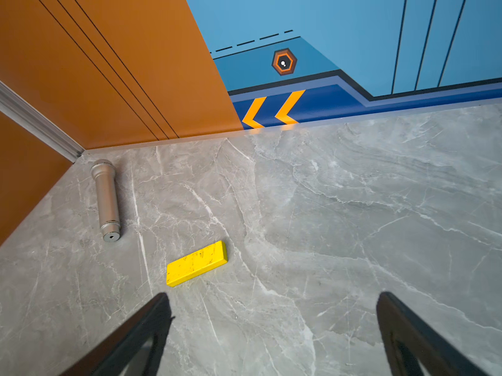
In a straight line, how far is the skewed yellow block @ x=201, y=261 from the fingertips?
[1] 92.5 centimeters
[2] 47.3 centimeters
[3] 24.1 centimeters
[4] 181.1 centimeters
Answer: [3] 24.1 centimeters
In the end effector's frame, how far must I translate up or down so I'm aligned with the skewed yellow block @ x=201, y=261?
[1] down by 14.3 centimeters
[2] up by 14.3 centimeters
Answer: [1] down by 14.3 centimeters
